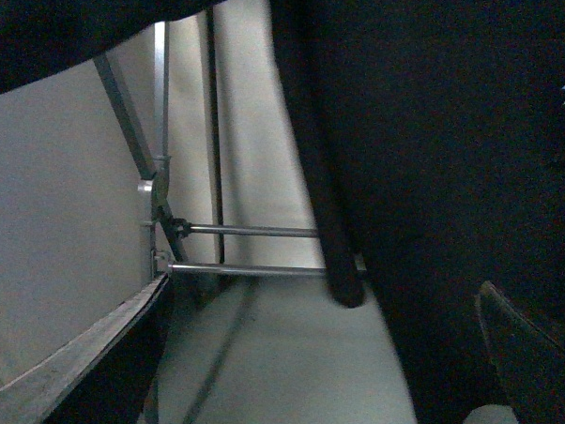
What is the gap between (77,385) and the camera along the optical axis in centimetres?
6.1

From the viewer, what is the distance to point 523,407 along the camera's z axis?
3.19 inches

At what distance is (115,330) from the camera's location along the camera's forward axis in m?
0.072

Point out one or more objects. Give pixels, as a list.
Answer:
- shirt (438, 159)

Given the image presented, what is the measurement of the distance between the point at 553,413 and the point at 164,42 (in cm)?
96.7

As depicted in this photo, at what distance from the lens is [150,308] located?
0.081 metres

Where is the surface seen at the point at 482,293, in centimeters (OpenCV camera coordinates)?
(5.4, 2.2, 9.8)

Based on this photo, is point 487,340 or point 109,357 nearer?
point 109,357

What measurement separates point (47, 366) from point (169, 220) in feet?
3.116

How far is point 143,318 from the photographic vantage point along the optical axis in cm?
7.8

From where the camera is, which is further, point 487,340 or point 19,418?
point 487,340

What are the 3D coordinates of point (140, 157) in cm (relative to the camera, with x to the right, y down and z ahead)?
(-30.8, -11.9, 81.6)

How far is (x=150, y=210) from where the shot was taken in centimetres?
87.3

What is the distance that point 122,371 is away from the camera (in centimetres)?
7.2

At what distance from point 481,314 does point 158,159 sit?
0.892 meters

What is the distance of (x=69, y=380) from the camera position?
6.1 centimetres
